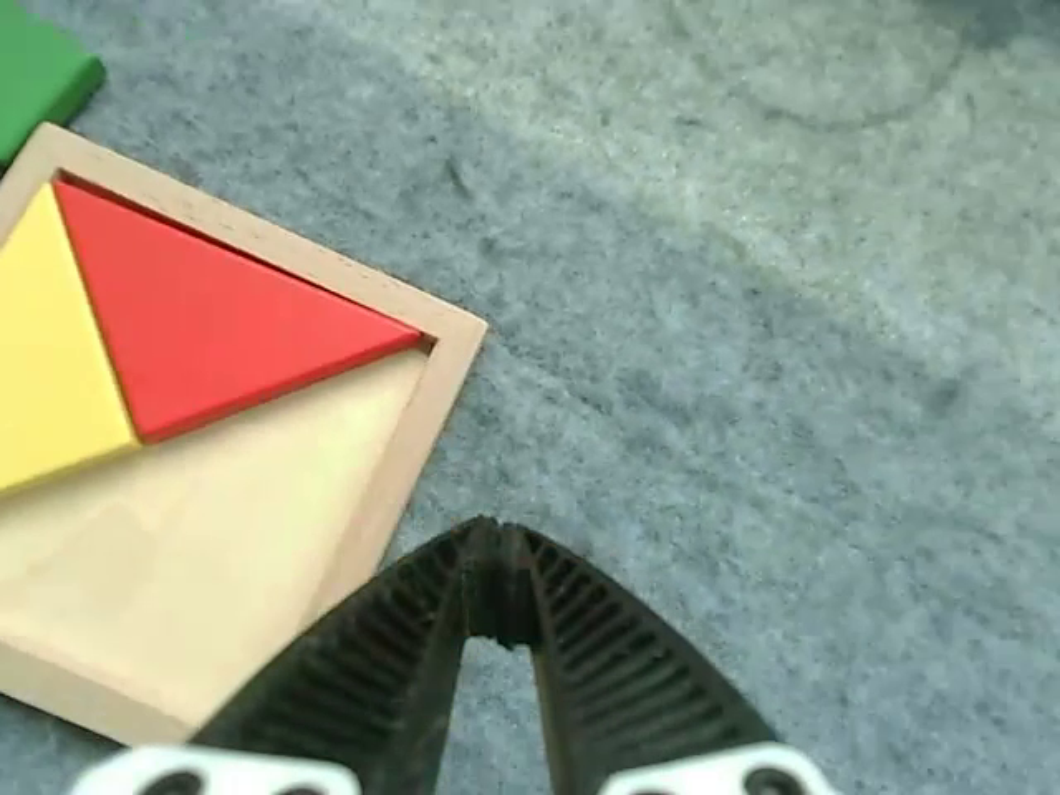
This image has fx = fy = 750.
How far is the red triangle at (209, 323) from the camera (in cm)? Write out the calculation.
Real size ≈ 4.6 cm
Opposite edges: (161, 438), (239, 255)
Size in pixels = sqrt((239 - 161)^2 + (438 - 255)^2) = 199 px
Distance from the camera = focal length * real size / size in pixels = 750 * 4.6 / 199 = 17.3 cm
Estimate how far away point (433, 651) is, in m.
0.10
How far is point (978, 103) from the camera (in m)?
0.22
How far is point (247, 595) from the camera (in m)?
0.17
